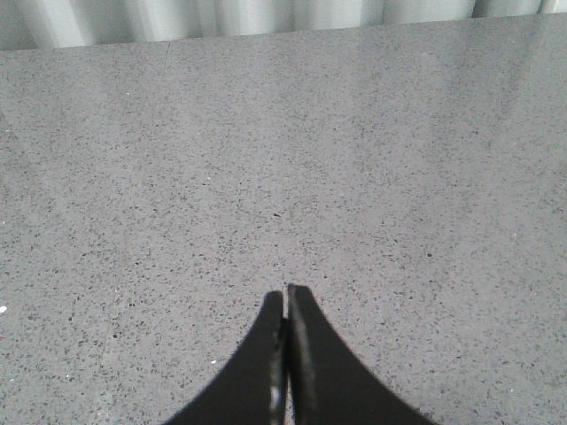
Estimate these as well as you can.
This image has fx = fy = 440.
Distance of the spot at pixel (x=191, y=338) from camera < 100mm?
No.
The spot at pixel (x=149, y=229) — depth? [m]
About 0.364m.
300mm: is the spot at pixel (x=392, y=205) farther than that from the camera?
Yes.
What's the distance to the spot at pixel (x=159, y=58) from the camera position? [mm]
About 582mm.
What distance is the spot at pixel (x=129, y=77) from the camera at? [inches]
About 21.6in.
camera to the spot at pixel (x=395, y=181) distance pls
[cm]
About 40.0cm.
